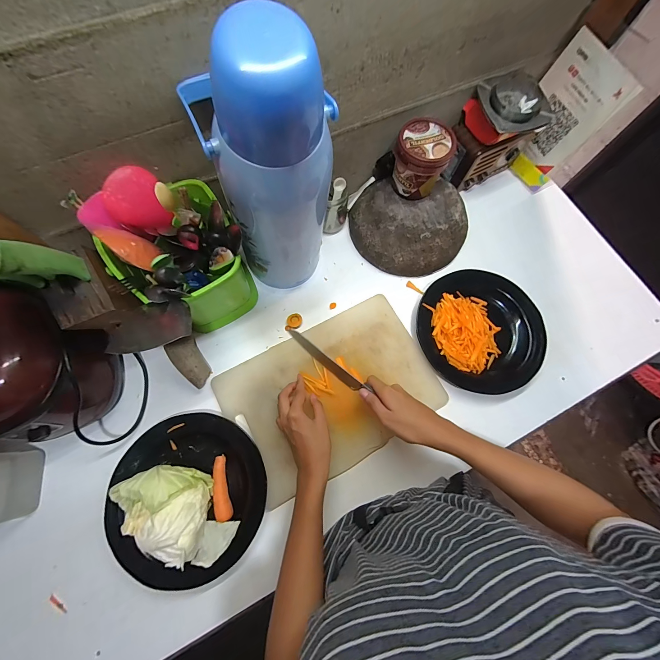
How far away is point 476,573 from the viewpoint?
8.50 inches

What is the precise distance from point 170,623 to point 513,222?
92.0cm

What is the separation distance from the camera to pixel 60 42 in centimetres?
24.9

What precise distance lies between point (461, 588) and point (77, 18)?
1.789 ft

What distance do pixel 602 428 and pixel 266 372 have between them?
1659mm

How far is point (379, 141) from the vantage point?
21.21 inches

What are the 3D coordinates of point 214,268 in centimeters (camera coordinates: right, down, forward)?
(-15.7, -8.3, 39.9)

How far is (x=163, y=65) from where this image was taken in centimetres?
29.2

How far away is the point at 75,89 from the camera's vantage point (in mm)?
279

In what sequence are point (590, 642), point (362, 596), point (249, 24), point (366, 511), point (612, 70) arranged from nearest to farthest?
point (590, 642) → point (249, 24) → point (362, 596) → point (366, 511) → point (612, 70)

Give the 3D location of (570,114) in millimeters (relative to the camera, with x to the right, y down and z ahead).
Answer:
(467, -420, 571)

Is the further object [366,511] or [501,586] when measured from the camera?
[366,511]

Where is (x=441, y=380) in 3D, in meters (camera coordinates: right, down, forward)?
(0.199, 0.090, 0.522)

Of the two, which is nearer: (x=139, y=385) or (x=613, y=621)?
(x=613, y=621)

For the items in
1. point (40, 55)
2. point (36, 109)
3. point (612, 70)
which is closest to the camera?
point (40, 55)

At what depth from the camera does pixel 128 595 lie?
1.407ft

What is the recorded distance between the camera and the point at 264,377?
0.507 m

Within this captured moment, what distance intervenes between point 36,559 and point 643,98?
7.472 ft

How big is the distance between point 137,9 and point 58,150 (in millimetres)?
163

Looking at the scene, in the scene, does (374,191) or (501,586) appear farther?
(374,191)

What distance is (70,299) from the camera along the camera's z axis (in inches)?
13.58

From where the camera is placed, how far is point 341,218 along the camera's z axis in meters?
0.606

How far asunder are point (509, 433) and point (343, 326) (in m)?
0.334
